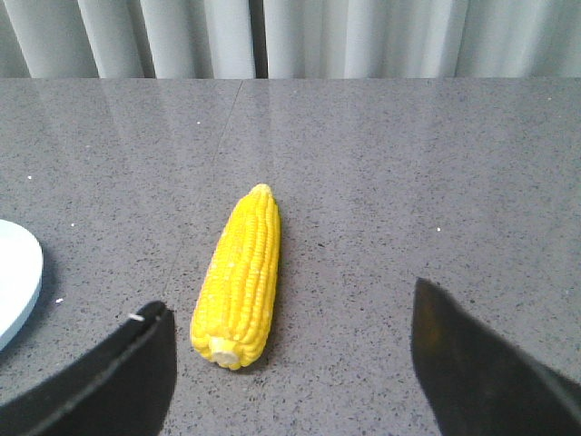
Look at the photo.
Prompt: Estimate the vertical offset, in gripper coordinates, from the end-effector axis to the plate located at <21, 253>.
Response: 95mm down

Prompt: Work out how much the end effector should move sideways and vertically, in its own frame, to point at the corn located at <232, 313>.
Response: 38mm left, 88mm down

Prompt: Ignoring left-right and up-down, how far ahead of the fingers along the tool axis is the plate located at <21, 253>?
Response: 234mm

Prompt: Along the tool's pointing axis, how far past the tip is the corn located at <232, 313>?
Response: 138mm

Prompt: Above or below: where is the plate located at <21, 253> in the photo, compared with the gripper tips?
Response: above

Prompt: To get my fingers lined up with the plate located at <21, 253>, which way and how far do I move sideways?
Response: 224mm left

